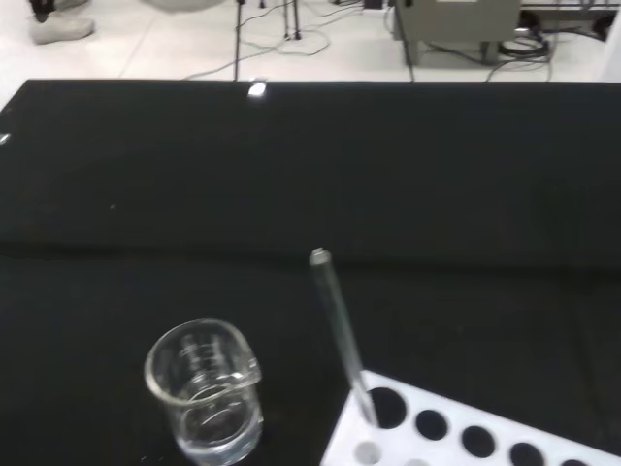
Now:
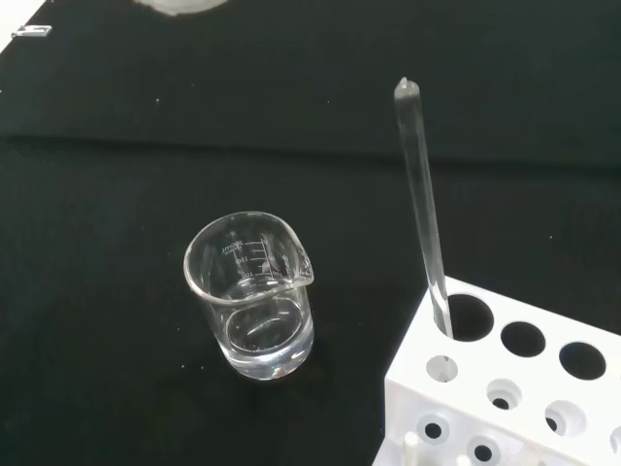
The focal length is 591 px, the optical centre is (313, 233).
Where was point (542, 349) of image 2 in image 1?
[448, 432]
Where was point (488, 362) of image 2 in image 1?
[405, 446]
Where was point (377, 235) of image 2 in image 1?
[316, 327]
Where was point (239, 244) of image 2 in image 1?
[192, 347]
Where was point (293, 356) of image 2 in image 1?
[243, 446]
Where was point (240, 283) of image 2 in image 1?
[194, 380]
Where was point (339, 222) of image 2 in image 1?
[282, 316]
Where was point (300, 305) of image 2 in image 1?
[249, 398]
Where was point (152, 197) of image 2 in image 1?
[111, 297]
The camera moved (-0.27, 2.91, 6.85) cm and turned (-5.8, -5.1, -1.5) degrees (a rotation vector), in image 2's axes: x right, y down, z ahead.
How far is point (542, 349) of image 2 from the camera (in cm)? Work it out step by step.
Match in image 1: (448, 432)
Lens distortion: small
With the camera's turn undone = (448, 432) rotated by (5.8, 5.1, 1.5) degrees = (495, 375)
Parallax in x = 495 - 542 = -47 px
Pixels from centre = 495 - 313 = 182 px
Depth = (focal length * move right - pixels from centre * move ahead) / parallax = (591 * (-0.27) - 182 * 6.85) / (-47) = (-159.57 - 1246.7) / (-47) = -1406.27 / (-47) = 29.9 cm
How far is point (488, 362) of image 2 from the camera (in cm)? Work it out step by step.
Match in image 1: (405, 446)
Lens distortion: small
With the camera's turn undone = (405, 446) rotated by (5.8, 5.1, 1.5) degrees = (451, 387)
Parallax in x = 451 - 488 = -37 px
Pixels from centre = 451 - 313 = 138 px
Depth = (focal length * move right - pixels from centre * move ahead) / parallax = (591 * (-0.27) - 138 * 6.85) / (-37) = (-159.57 - 945.3) / (-37) = -1104.87 / (-37) = 29.9 cm
